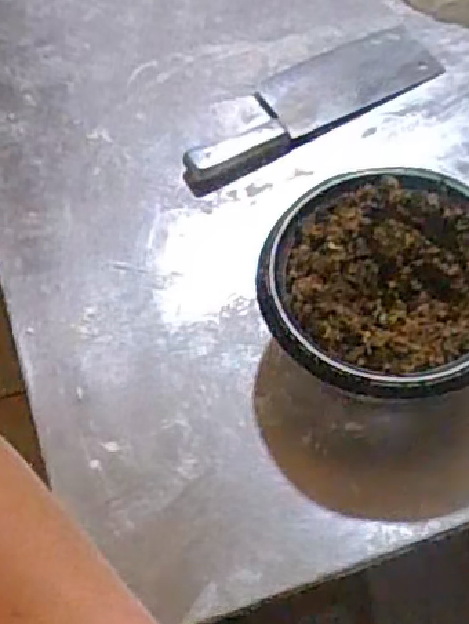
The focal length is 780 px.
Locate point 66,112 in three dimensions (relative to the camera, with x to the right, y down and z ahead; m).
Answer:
(-0.160, -0.190, 0.782)

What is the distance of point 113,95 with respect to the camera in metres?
0.798

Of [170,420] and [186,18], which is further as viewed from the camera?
[186,18]

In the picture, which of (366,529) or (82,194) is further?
(82,194)

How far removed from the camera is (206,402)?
2.021 ft

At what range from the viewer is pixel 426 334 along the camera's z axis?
563 millimetres

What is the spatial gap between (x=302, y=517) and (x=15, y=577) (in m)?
0.281

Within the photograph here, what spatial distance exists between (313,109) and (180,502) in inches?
15.21

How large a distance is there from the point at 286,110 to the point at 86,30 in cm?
24.1

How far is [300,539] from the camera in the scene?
551 millimetres

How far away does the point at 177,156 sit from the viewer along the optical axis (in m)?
0.741

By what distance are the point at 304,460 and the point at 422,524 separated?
99mm

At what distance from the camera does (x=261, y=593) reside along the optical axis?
0.540 meters

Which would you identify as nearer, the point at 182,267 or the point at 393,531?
the point at 393,531

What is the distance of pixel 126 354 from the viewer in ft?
2.121

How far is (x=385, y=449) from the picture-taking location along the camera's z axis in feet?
1.929

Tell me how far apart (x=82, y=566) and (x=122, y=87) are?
0.572m

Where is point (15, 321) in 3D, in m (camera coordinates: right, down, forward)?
(-0.182, 0.009, 0.666)

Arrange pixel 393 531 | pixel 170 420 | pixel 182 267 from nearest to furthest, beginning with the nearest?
pixel 393 531 < pixel 170 420 < pixel 182 267

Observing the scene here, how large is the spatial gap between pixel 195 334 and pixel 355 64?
316mm

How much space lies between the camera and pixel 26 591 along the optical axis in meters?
0.320

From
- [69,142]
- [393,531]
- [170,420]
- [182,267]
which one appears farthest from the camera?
[69,142]

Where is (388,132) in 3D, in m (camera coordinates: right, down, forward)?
(0.143, -0.165, 0.733)
